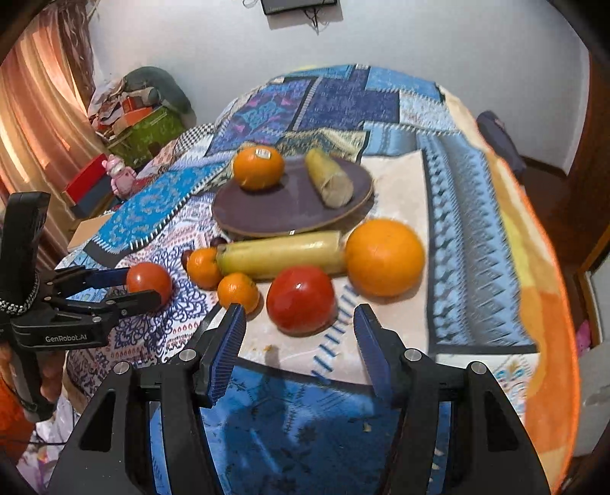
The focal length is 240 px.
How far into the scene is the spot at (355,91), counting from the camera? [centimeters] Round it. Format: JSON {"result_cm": 44}
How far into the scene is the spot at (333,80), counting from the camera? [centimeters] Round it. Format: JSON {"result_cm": 48}
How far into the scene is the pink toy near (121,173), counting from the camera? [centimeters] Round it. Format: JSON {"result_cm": 77}
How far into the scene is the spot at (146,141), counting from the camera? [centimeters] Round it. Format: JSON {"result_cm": 115}
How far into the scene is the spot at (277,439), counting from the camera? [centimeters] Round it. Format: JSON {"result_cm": 11}
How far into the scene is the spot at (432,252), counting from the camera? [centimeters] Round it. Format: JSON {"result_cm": 18}
